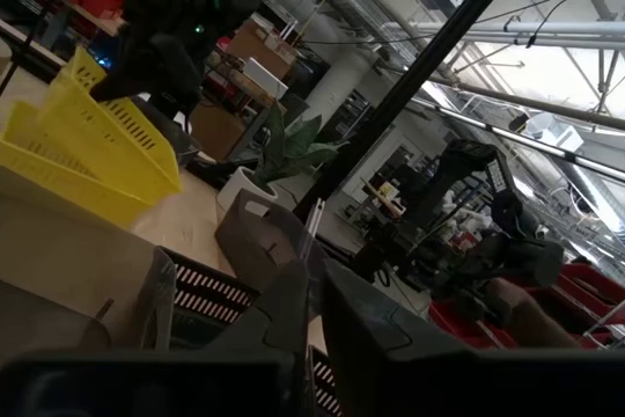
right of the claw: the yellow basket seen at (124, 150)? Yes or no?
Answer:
no
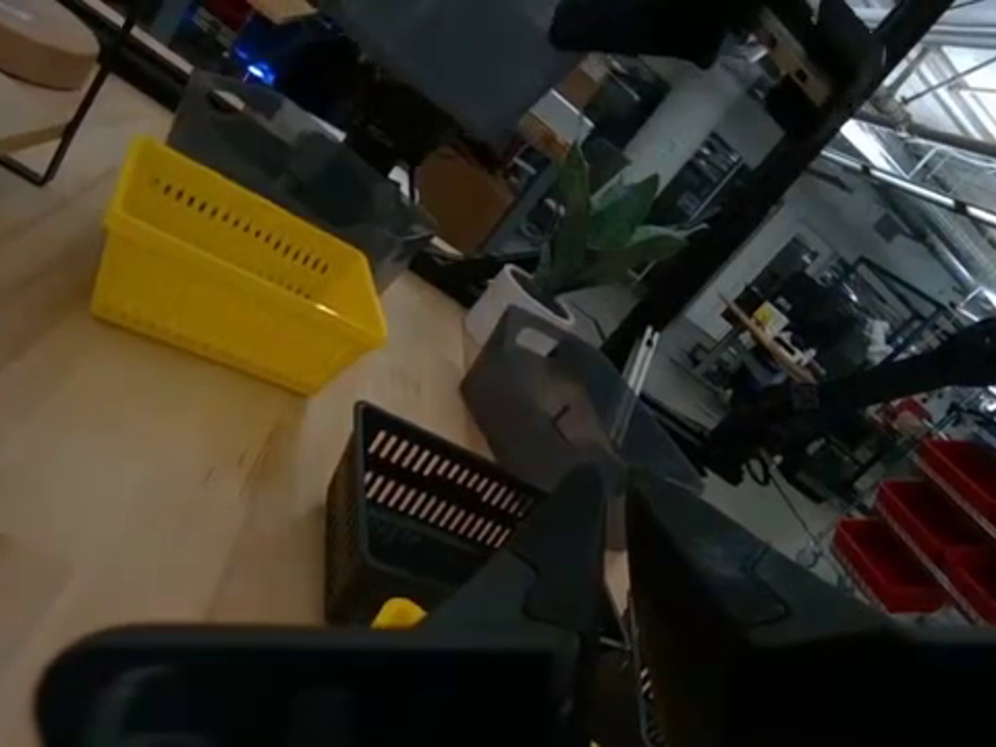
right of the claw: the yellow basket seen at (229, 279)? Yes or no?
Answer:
no
